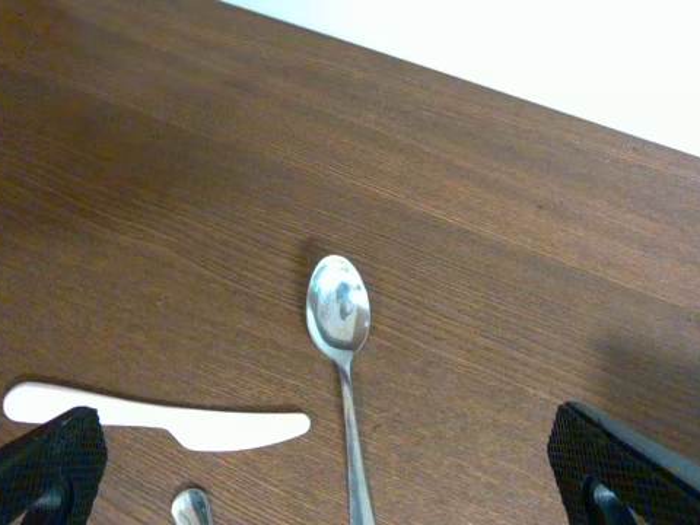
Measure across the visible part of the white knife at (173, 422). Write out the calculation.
Real span ≈ 17.2 cm
Edge pixels: (3, 403), (294, 437)
Apparent span = √((294 - 3)² + (437 - 403)²) = 293 px
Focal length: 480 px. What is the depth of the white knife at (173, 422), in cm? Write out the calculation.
Depth = focal length · real span / apparent span = 480 · 17.2 / 293 = 28.2 cm
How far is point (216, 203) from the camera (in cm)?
34.6
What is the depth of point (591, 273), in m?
0.337
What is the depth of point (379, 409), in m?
0.289
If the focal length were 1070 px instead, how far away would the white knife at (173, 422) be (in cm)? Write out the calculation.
Depth = focal length · real span / apparent span = 1070 · 17.2 / 293 = 62.8 cm
